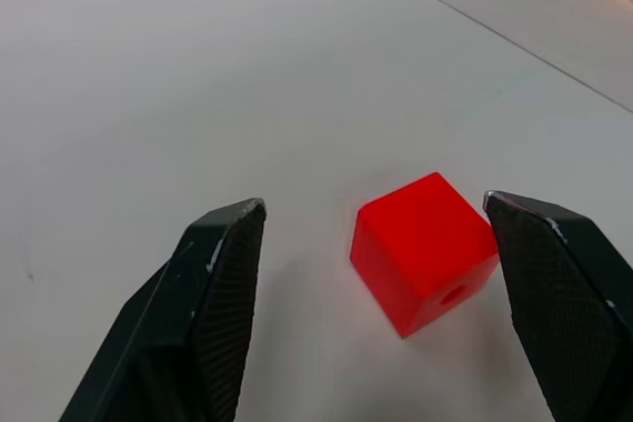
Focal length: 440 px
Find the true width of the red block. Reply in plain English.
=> About 36 millimeters across.
